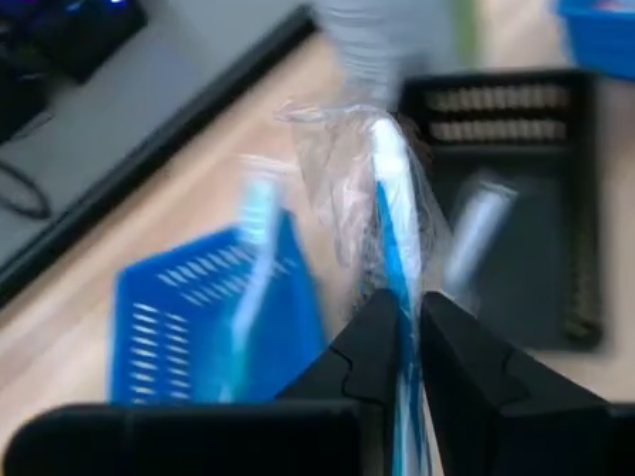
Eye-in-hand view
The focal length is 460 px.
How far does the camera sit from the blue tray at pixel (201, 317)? 311 millimeters
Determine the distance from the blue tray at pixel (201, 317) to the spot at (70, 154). 1916 millimeters
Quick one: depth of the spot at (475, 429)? 63 millimeters
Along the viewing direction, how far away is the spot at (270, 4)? 1946 millimeters
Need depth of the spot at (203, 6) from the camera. 2122 millimeters
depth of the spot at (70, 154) 1952 millimeters
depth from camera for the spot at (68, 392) 329 millimeters
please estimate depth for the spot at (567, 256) 236 millimeters
